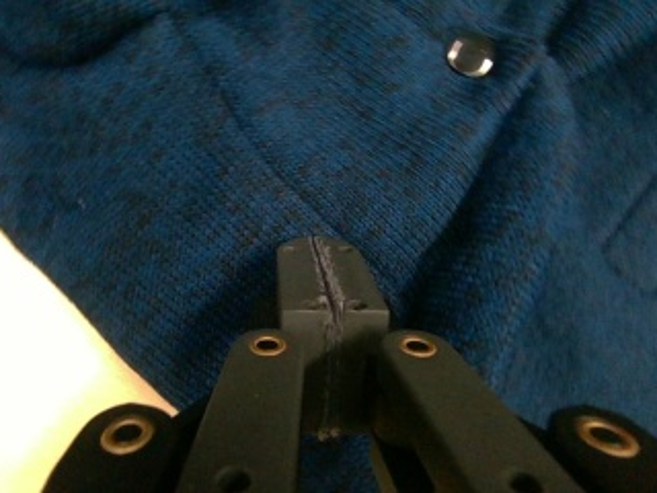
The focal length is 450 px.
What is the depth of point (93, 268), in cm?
11.2
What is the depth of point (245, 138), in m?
0.119
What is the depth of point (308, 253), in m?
0.091
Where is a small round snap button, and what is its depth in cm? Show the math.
Position in the image: (469, 54)
Edge pixels: (446, 55), (493, 55)
Size in pixels = 493 - 446 = 47 px
True size ≈ 1.4 cm
Distance from the camera = focal length × true size / size in pixels = 450 × 1.4 / 47 = 13.4 cm
